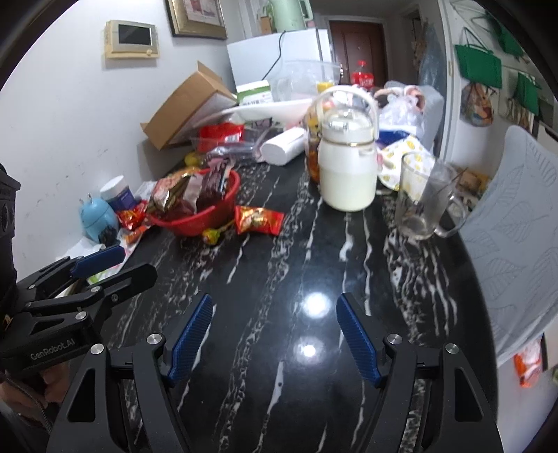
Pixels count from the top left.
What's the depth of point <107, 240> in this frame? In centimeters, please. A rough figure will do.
36 centimeters
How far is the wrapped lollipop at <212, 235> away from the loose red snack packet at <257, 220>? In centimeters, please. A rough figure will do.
7 centimeters
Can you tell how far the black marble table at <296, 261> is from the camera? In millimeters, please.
289 millimeters
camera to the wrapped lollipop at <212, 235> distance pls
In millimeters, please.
325 millimeters
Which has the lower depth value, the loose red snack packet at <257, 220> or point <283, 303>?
point <283, 303>
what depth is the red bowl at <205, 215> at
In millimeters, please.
312 millimeters
